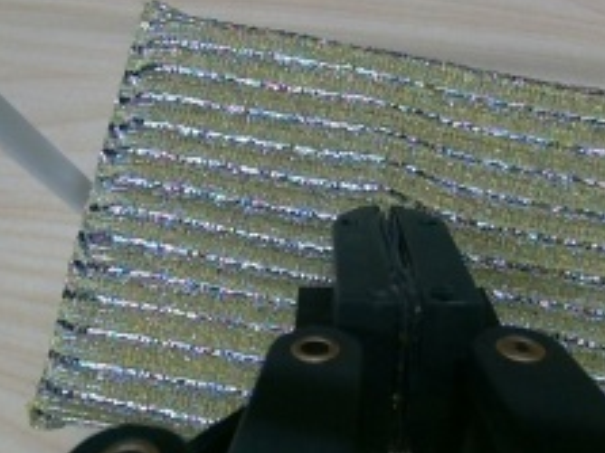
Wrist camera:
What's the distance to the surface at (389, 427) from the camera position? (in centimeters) 8.0 centimeters
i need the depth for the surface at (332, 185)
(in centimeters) 13.1 centimeters
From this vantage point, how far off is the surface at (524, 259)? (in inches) 4.6 inches
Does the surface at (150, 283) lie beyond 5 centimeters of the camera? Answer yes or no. Yes
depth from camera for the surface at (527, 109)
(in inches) 5.2 inches
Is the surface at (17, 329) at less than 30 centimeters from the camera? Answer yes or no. Yes
